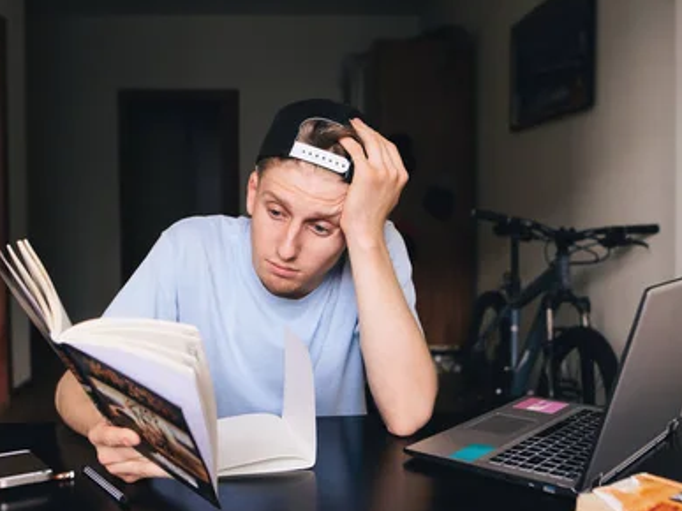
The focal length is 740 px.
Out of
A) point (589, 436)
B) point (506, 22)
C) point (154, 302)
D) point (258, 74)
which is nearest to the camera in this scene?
point (589, 436)

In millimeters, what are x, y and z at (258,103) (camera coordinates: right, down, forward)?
(-686, -1258, 6102)

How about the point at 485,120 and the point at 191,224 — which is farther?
the point at 485,120

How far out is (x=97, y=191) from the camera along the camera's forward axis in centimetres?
601

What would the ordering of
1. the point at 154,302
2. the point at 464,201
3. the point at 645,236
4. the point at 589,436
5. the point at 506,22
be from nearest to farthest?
the point at 589,436
the point at 154,302
the point at 645,236
the point at 506,22
the point at 464,201

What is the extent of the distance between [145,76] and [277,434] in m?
5.51

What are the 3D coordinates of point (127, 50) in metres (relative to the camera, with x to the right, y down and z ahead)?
(-1.74, -1.68, 5.98)

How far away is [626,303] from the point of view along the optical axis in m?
2.62

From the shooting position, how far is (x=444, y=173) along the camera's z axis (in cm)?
462

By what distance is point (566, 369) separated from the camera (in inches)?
103

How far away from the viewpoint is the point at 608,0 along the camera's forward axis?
2746 mm

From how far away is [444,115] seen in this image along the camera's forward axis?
15.1 ft

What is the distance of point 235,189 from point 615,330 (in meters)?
3.96

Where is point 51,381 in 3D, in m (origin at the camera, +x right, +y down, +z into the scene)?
(-1.80, 0.78, 4.55)

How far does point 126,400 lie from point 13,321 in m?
3.71

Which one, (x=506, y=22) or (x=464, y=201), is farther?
(x=464, y=201)

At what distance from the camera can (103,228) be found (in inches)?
238

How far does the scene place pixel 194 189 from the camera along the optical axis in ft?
23.3

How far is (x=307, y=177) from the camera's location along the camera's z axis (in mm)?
1170

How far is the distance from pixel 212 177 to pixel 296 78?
153 centimetres

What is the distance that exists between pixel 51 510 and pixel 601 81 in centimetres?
257

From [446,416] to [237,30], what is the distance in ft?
17.7

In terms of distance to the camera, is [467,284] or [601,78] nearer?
[601,78]
